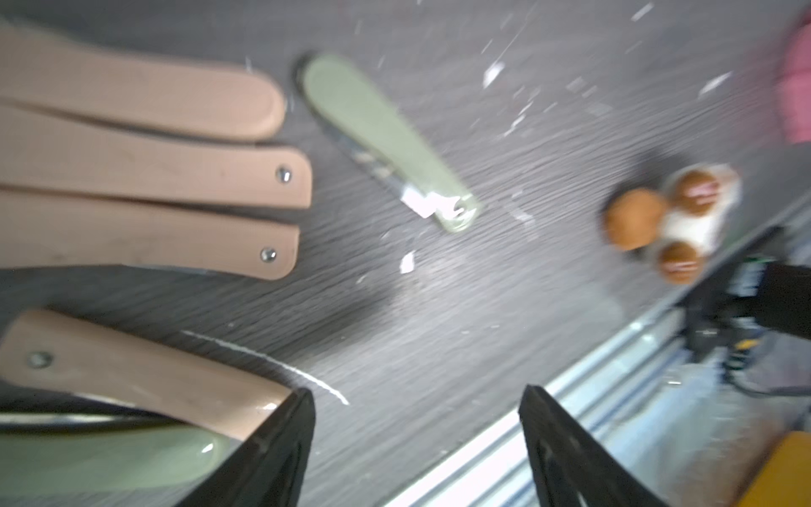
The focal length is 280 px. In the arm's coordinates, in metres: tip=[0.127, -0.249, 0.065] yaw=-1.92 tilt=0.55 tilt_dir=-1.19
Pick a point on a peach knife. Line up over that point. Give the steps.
Peach knife: at (131, 372)
Spot straight below the gripper: (368, 338)
Error right in the image: about -0.090 m
Error up in the image: about 0.007 m, after correcting for the viewing angle (in raw pixels, the point is below the landing spot)
Image right, in the arm's axes = (cos(yaw), sin(yaw)) = (cos(-1.92), sin(-1.92)) = (-0.342, -0.940)
Image up, in the arm's axes = (-sin(yaw), cos(yaw)) = (0.940, -0.342)
Move = error right * image right + error up * image up = -0.090 * (-0.342, -0.940) + 0.007 * (0.940, -0.342) = (0.037, 0.082) m
Goal = tip + move = (0.127, -0.249) + (0.037, 0.082) = (0.164, -0.167) m
Length of the move = sqrt(0.037^2 + 0.082^2) = 0.090 m
Lined up before the move (within 0.02 m)? 0.090 >= 0.02, so no
